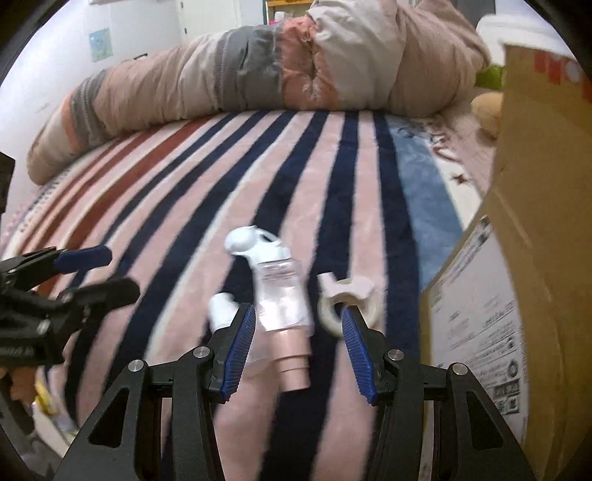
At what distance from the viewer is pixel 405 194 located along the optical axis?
240mm

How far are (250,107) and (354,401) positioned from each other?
569 mm

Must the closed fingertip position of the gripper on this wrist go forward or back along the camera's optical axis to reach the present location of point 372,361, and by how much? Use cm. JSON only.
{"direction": "back", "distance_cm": 5.5}

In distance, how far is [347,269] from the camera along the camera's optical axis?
0.18m

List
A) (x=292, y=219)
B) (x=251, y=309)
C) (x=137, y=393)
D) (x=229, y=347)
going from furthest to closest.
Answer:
(x=292, y=219), (x=251, y=309), (x=229, y=347), (x=137, y=393)

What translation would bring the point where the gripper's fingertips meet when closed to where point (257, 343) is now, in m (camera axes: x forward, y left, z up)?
(0.010, 0.026, -0.023)

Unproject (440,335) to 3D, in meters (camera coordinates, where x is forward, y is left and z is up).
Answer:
(0.117, -0.092, -0.053)

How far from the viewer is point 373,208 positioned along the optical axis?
22.5 cm

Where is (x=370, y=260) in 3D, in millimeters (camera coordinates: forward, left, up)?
(185, -62, -7)

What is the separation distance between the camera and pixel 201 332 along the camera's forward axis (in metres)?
0.15

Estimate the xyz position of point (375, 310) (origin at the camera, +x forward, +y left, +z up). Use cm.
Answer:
(14.8, -5.6, -4.1)

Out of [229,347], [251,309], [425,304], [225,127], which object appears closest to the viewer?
[229,347]

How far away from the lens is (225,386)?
6.3 centimetres

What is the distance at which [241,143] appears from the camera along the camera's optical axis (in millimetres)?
345

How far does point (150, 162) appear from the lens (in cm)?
33.5

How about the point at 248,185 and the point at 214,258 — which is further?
the point at 248,185

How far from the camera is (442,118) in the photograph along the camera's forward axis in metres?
0.40

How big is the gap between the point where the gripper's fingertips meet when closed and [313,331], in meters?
0.03

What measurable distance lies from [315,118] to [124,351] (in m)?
0.49

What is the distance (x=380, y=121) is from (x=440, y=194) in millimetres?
269

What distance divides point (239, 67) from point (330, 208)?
1.315ft

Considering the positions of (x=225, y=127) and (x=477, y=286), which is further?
(x=225, y=127)

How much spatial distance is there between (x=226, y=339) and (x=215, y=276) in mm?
104

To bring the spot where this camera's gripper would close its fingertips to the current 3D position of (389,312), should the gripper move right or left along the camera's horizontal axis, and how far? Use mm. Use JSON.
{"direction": "right", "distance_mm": 69}

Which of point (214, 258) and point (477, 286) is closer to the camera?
point (477, 286)

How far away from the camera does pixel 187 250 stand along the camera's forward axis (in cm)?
19.9

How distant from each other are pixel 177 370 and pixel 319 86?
51.4 centimetres
